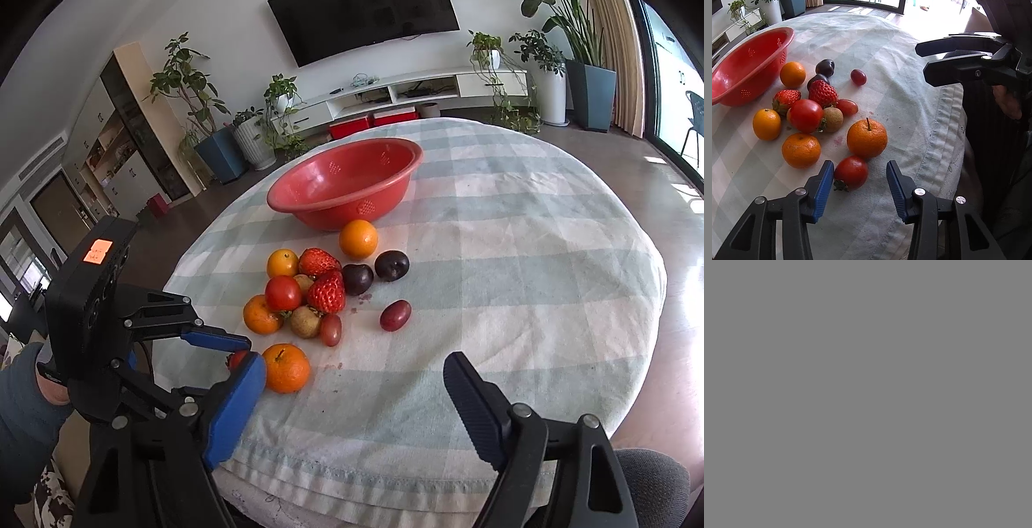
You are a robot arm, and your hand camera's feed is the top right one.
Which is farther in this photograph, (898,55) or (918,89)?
(898,55)

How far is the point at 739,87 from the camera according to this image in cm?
10.4

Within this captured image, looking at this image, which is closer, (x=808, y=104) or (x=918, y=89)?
(x=808, y=104)

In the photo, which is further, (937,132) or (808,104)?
(937,132)

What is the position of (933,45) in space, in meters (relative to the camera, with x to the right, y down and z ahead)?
(0.077, -0.101, 0.141)

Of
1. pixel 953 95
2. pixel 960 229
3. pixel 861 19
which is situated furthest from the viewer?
pixel 861 19

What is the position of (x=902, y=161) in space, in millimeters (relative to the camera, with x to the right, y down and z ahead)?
(32, 32, 144)

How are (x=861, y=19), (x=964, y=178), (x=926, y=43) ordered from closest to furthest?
(x=926, y=43)
(x=964, y=178)
(x=861, y=19)

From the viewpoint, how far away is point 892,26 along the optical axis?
29.7 cm

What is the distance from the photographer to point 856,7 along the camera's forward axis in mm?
1619

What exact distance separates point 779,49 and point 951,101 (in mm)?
248

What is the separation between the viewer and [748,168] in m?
0.121

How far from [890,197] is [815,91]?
135 mm

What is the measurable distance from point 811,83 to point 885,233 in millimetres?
187

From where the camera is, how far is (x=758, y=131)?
0.392ft

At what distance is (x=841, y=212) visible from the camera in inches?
4.62

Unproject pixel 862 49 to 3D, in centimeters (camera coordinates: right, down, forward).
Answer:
(-1.6, -14.8, 23.5)

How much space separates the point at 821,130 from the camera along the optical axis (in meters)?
0.132

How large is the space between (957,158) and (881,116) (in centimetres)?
10.9

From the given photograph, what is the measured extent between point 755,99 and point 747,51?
0.140m

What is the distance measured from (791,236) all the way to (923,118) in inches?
6.82

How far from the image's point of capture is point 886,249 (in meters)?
0.100

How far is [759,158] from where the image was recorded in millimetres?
130
